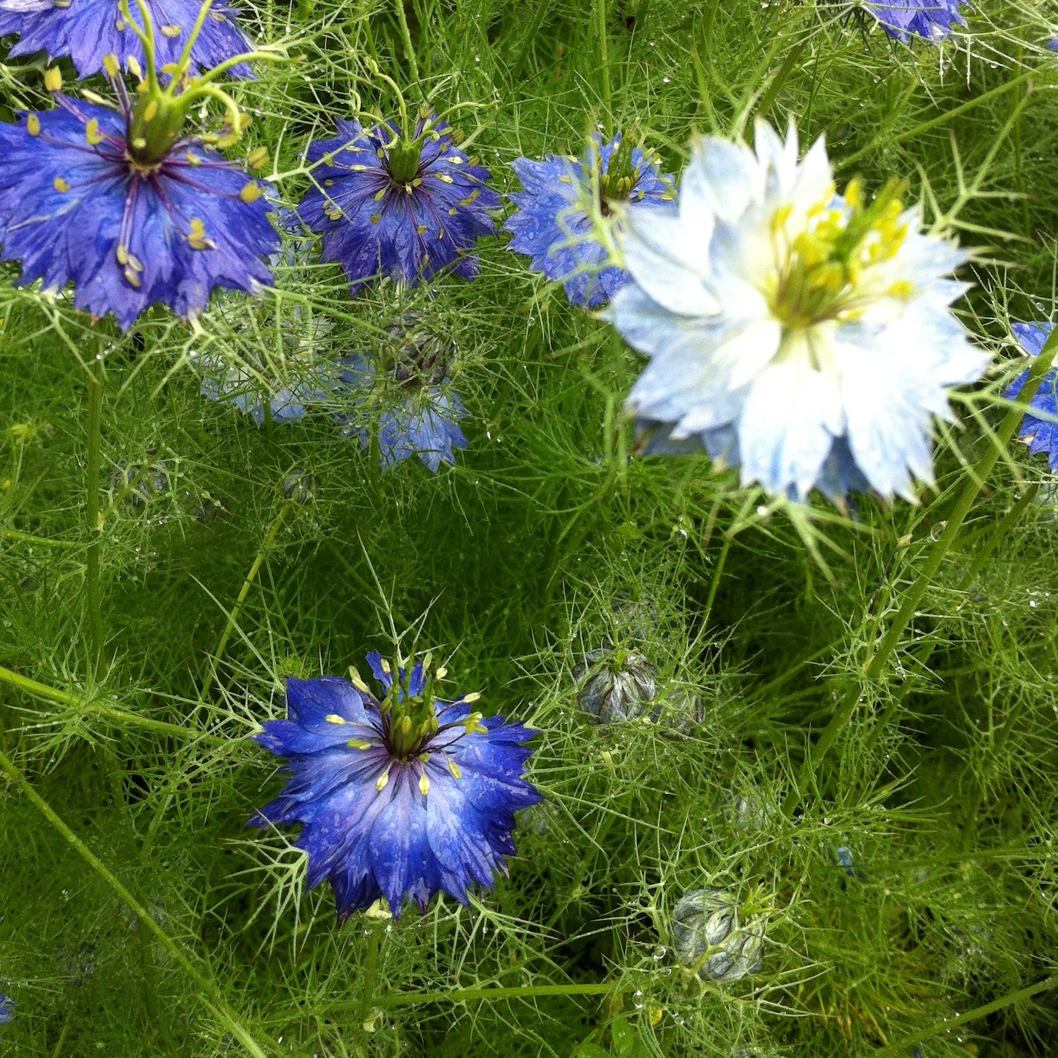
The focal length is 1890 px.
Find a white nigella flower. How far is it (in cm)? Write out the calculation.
Position in the image: (791, 322)
Edges: (675, 203), (932, 472)
Size in pixels = sqrt((932 - 675)^2 + (472 - 203)^2) = 372 px
Actual size: about 4.4 cm
Distance from the camera = focal length * actual size / size in pixels = 1890 * 4.4 / 372 = 22.4 cm
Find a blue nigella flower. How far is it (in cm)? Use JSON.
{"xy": [119, 211], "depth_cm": 24.7}
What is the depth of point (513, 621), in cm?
36.2
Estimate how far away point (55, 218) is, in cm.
24.4
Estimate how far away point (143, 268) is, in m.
0.242
